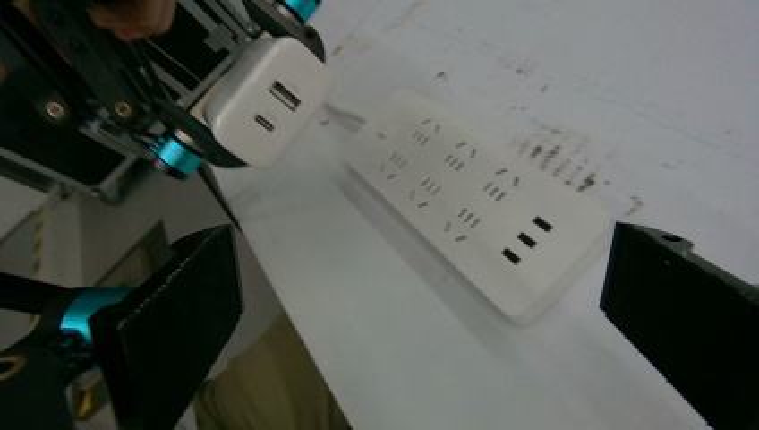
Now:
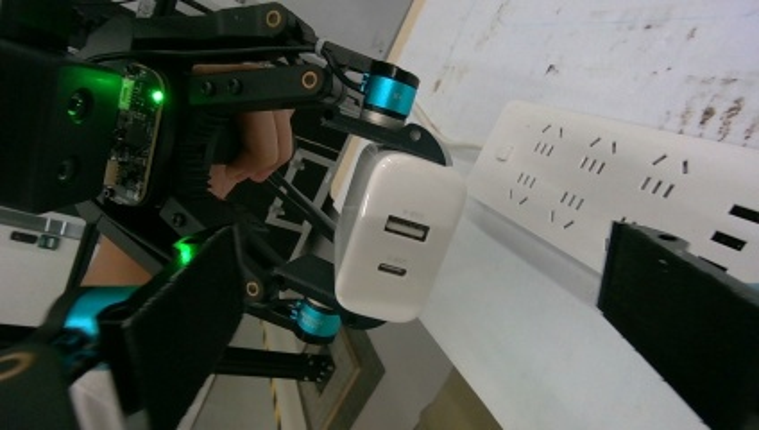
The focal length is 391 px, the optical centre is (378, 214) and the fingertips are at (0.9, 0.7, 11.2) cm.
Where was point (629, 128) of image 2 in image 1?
[486, 142]
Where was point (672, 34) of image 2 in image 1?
[532, 84]
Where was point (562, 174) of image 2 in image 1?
[429, 163]
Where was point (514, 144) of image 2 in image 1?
[396, 126]
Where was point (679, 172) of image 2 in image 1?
[511, 185]
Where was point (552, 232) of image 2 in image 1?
[408, 208]
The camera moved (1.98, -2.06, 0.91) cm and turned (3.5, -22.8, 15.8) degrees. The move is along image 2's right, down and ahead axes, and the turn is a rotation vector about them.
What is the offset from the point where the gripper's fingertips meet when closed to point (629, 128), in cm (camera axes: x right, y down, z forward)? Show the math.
In image 1: (486, 142)
Lens distortion: small
Corrected for the turn = (486, 142) rotated by (-3.5, 22.8, -15.8) degrees = (653, 98)
Shift in y = 98 - 128 = -30 px
Pixels from centre = 98 - 214 = -116 px
Depth = (focal length · move down - pixels from centre · move ahead) / shift = (391 · (-2.06) - (-116) · 0.91) / (-30) = (-805.46 - (-105.56)) / (-30) = -699.9 / (-30) = 23.3 cm
Right of the camera ≈ 15.1 cm
Down from the camera ≈ -5.2 cm
Offset = (right, down, depth) - fingertips = (15.1, -5.2, 23.3) - (0.9, 0.7, 11.2) = (14.2, -5.9, 12.1) cm
Between the fingers? no
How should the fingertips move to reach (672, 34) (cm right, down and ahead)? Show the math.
In image 1: (532, 84)
Lens distortion: small
Corrected for the turn = (532, 84) rotated by (-3.5, 22.8, -15.8) degrees = (694, 10)
Shift in y = 10 - 34 = -24 px
Pixels from centre = 10 - 214 = -204 px
Depth = (focal length · move down - pixels from centre · move ahead) / shift = (391 · (-2.06) - (-204) · 0.91) / (-24) = (-805.46 - (-185.64)) / (-24) = -619.82 / (-24) = 25.8 cm
Right of the camera ≈ 19.6 cm
Down from the camera ≈ -12.0 cm
Offset = (right, down, depth) - fingertips = (19.6, -12.0, 25.8) - (0.9, 0.7, 11.2) = (18.7, -12.7, 14.6) cm
Between the fingers? no
